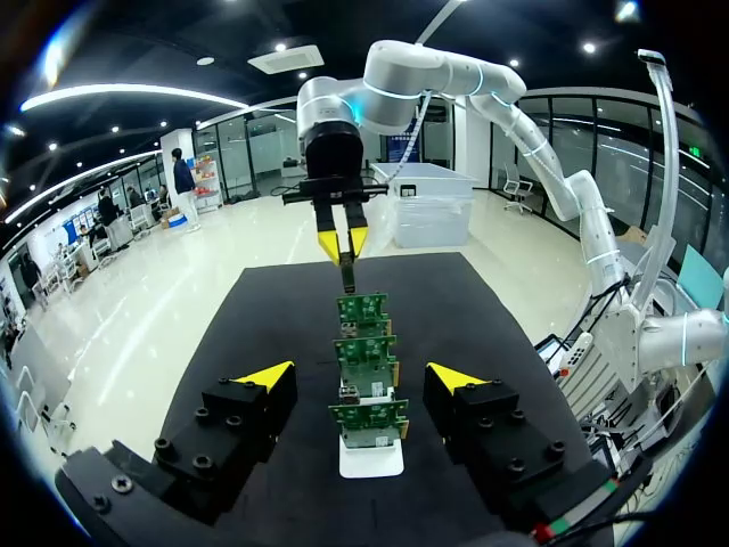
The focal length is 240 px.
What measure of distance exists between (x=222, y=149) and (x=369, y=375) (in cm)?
651.3

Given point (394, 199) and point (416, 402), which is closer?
point (416, 402)

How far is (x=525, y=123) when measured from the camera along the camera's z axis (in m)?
0.429

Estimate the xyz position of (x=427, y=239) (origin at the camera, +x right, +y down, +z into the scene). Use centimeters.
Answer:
(64.8, -39.7, 246.5)

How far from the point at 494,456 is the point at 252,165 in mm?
6264

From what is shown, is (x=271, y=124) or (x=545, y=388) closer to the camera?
(x=545, y=388)

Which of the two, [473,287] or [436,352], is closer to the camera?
[436,352]

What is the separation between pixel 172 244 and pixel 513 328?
4.944 meters

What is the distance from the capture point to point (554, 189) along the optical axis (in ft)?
1.640

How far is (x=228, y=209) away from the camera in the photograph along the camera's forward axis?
16.310 ft

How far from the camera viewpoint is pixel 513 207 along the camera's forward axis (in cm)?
421.6

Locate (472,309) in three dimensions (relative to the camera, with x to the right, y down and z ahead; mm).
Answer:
(237, 72, 499)

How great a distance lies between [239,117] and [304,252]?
4.671 meters

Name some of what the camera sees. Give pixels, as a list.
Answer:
- slim dark optical module (346, 271)

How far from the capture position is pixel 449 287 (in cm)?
57.6

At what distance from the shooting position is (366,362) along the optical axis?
0.258 m

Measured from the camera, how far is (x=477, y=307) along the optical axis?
1.651 feet

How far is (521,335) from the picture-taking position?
1.349 ft
